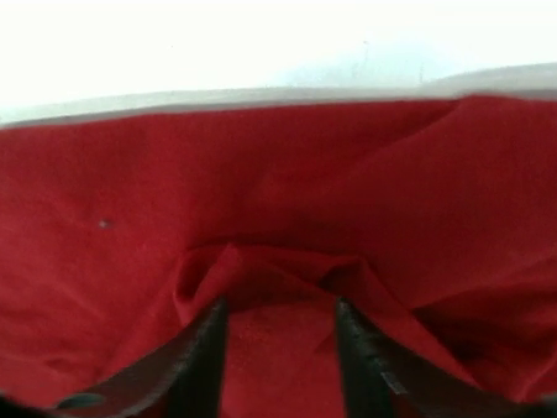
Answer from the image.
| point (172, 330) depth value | 18.8 centimetres |
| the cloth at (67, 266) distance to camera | 19.6 centimetres |
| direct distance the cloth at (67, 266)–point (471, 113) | 16.0 centimetres |
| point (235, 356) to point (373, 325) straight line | 7.2 centimetres |
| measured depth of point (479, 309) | 16.8 centimetres |
